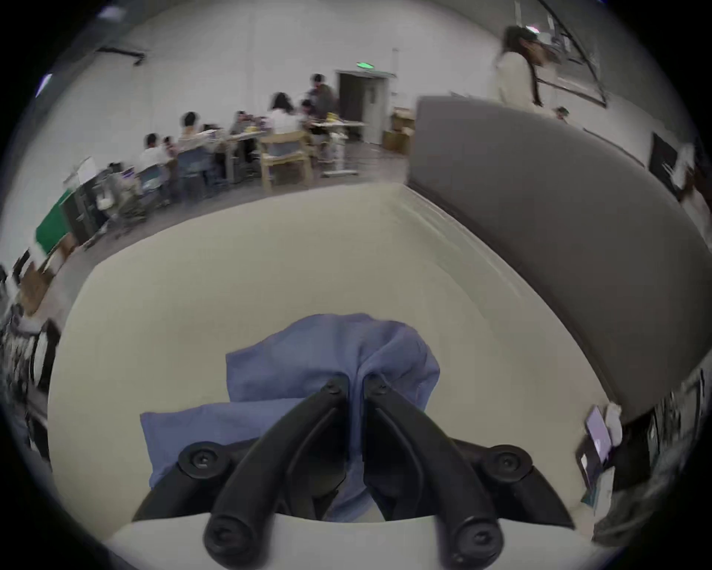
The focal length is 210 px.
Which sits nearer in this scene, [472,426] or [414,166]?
[472,426]

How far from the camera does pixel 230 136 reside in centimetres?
216.0

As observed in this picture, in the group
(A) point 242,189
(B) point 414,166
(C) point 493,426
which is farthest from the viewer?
(A) point 242,189

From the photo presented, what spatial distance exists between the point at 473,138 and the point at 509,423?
0.84 meters

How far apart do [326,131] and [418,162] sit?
8.931ft

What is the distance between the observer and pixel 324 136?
8.943ft

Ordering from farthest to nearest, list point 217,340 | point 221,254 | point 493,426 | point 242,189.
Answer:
point 242,189, point 221,254, point 217,340, point 493,426

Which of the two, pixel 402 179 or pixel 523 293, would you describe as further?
pixel 402 179

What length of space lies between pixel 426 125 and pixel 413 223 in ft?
1.63

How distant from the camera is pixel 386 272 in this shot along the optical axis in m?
0.55

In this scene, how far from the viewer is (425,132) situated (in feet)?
2.51

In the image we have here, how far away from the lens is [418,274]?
55.1 centimetres

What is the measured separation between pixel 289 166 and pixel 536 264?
3688mm

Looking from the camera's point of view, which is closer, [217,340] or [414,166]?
[217,340]

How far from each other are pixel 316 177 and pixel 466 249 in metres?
2.66

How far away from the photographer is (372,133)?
5.25m

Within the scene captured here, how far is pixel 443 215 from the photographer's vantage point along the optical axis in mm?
824

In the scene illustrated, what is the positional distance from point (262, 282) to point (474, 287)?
0.57 metres

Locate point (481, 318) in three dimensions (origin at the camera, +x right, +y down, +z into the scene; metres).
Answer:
(0.304, 0.079, 0.450)

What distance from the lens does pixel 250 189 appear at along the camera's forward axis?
8.094ft

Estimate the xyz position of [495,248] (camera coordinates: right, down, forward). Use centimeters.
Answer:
(47.9, -12.9, 61.9)

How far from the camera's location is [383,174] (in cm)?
293.7

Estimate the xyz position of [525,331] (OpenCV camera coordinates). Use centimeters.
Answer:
(43.4, 11.7, 42.0)
